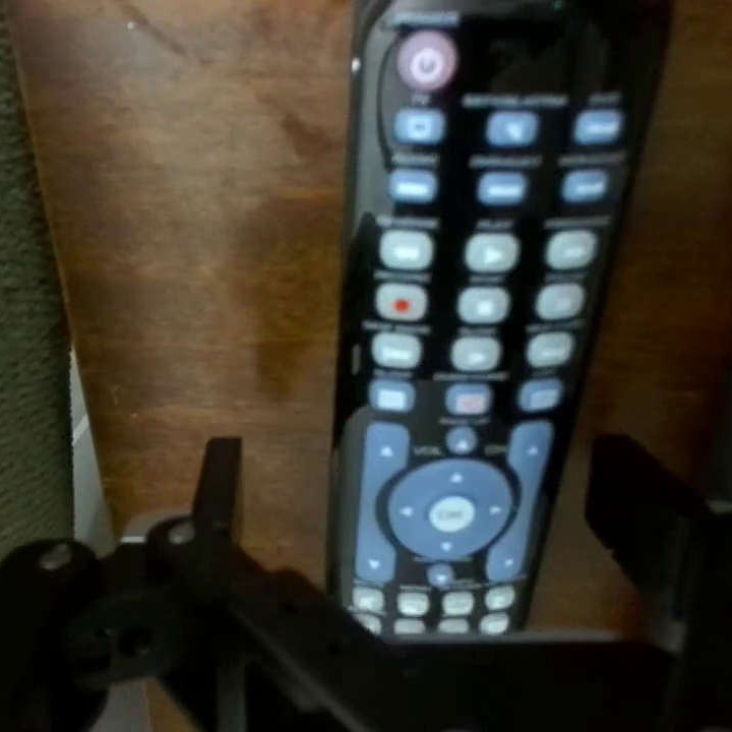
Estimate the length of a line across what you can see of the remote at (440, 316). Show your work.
Actual size ≈ 4.5 cm
Opposite edges: (341, 311), (596, 324)
Size in the image = √((596 − 341)² + (324 − 311)²) = 255 px
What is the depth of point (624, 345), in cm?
15.9
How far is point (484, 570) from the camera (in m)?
0.159
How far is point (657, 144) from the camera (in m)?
0.139
